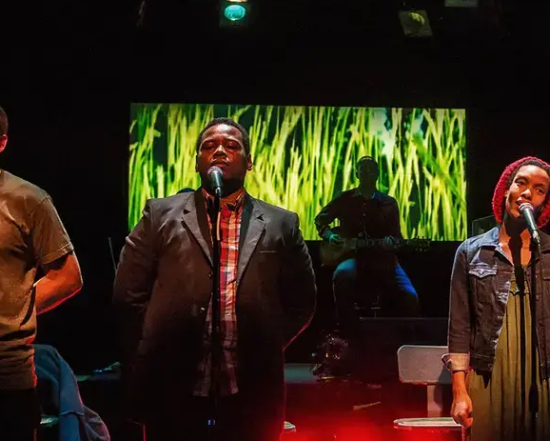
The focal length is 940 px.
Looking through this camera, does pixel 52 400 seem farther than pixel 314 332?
No

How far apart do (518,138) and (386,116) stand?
1.49m

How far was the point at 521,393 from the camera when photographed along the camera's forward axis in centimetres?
349

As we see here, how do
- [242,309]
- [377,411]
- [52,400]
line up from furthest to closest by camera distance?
[377,411] > [52,400] > [242,309]

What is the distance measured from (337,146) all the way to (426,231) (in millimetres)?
1330

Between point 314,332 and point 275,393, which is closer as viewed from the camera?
point 275,393

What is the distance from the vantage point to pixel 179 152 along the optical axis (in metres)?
10.0

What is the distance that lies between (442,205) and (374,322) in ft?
10.0

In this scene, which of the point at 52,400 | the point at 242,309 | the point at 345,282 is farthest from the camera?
the point at 345,282

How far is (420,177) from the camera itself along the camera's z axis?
999 cm

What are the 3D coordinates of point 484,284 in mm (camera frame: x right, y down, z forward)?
(822, 250, 3614)

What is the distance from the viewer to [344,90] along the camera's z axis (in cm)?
1024

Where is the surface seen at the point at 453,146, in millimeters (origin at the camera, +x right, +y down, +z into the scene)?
(1936, -806, 10022)

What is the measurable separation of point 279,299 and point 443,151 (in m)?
6.73

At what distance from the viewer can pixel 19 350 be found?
350 centimetres

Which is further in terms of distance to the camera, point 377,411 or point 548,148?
point 548,148

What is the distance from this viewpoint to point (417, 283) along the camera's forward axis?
1038 cm

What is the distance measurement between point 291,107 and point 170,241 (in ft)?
22.1

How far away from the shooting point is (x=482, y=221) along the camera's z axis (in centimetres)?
923

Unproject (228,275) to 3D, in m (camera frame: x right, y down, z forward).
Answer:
(-0.17, 0.20, 3.51)

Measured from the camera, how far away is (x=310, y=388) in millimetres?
7334

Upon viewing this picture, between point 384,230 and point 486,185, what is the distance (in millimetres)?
1655

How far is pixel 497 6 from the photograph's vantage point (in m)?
8.90
